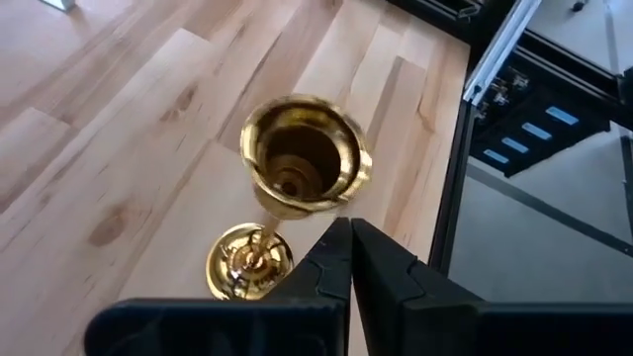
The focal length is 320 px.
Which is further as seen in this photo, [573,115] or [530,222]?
[530,222]

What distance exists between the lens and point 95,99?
27.5cm

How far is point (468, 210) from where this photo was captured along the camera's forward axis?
1422 millimetres

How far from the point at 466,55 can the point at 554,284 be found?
1399 mm

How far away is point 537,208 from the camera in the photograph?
1.539 metres

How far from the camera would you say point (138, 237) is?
240mm

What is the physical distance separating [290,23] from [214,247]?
0.894 ft

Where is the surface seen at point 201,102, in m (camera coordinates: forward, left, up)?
(0.301, 0.110, 0.074)

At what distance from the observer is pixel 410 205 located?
1.036ft

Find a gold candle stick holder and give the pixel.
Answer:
(297, 164)

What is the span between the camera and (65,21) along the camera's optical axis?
298mm

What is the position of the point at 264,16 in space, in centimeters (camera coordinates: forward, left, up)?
(36.8, 6.2, 19.0)

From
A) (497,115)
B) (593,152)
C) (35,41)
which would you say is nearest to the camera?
(35,41)

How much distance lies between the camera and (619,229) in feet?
5.343

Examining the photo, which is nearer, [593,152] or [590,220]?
[590,220]

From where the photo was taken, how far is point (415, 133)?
1.165 ft

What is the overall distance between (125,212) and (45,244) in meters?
0.053

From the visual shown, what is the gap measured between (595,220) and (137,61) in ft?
6.823
